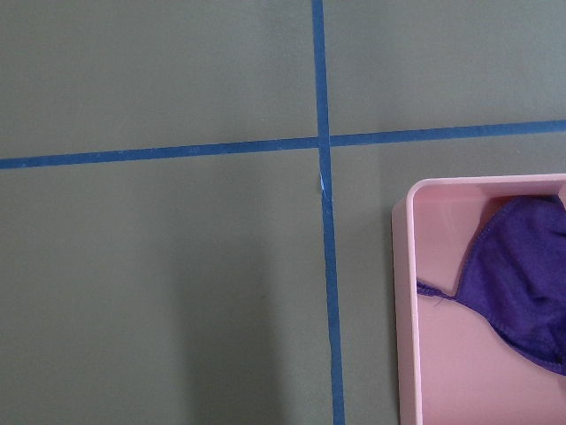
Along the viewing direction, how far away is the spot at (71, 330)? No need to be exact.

39cm

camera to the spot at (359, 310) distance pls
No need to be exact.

37cm

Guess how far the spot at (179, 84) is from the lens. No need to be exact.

39cm

